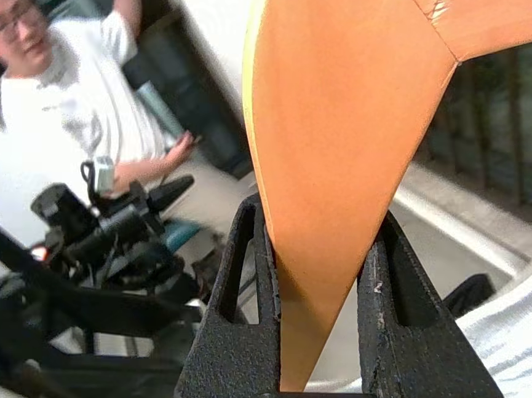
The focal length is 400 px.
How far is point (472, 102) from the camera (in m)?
1.079
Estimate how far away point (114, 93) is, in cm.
132.7
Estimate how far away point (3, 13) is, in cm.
100.8
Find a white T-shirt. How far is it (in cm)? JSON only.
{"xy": [77, 117], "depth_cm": 122.9}
